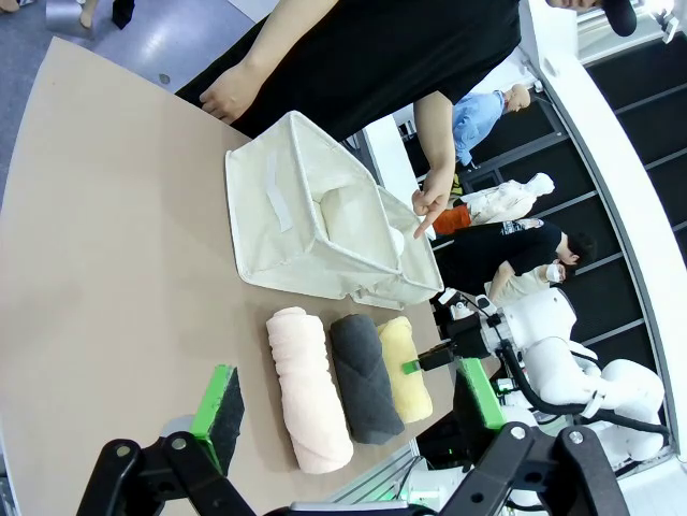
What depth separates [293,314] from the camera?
48.8 centimetres

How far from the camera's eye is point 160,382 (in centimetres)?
34.3

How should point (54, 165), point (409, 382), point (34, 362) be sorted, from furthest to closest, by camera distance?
point (409, 382) → point (54, 165) → point (34, 362)

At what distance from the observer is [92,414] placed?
0.876 feet

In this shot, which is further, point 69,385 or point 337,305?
point 337,305

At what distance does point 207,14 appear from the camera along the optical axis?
2129 mm

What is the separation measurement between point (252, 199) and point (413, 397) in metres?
0.477

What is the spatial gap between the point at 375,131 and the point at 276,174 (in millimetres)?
1074

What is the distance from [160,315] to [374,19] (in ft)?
1.871

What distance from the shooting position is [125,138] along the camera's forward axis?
40.0cm

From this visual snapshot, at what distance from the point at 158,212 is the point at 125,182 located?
2.14 inches

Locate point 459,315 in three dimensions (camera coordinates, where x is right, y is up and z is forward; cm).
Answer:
(22.7, -9.9, 72.5)

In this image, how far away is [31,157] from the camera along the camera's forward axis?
0.282 metres

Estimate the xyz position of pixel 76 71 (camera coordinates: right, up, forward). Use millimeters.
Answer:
(-320, 232, 350)

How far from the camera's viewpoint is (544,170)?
3.742 meters

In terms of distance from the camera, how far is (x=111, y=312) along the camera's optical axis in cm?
32.3

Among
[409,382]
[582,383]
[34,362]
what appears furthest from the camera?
[409,382]

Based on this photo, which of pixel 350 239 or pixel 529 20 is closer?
pixel 350 239

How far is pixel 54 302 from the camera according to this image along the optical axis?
272 millimetres

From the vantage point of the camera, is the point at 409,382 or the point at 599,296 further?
the point at 599,296

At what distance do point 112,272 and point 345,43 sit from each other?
53.6 cm

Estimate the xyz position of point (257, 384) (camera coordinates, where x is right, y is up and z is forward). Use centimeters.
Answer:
(-10.6, -14.8, 45.9)

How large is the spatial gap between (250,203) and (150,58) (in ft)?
5.280
